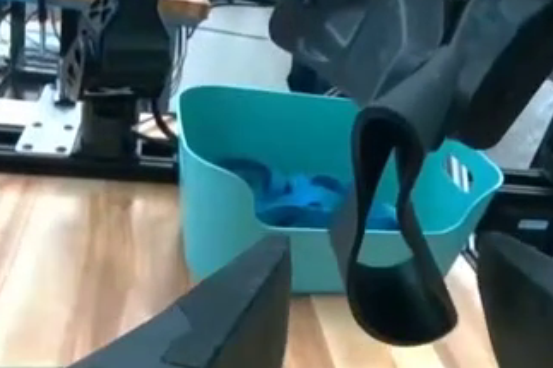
Relative to the gripper, the light blue basket near [218, 177] is on the left.
Looking down the gripper's axis, the fingertips are behind the light blue basket near [218, 177] by 27.0 centimeters.
